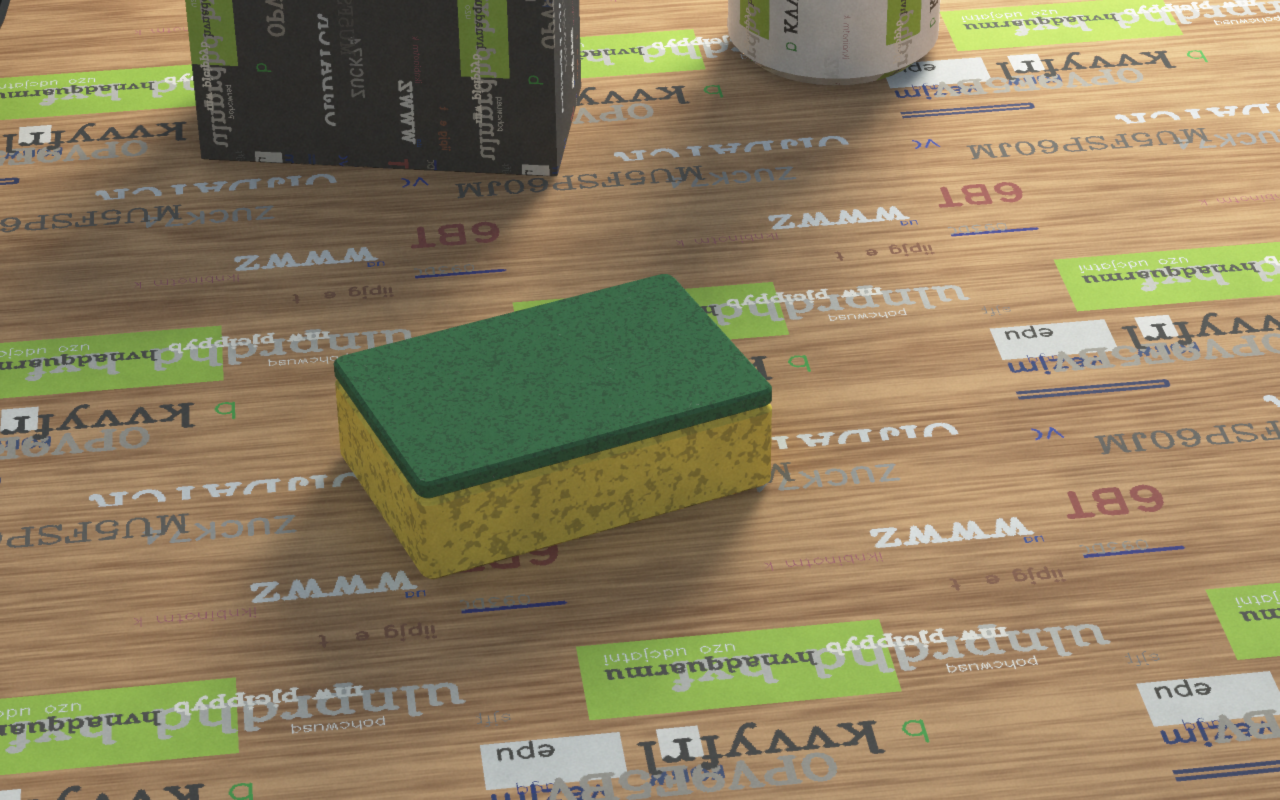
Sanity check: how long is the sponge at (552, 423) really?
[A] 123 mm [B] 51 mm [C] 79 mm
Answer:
A
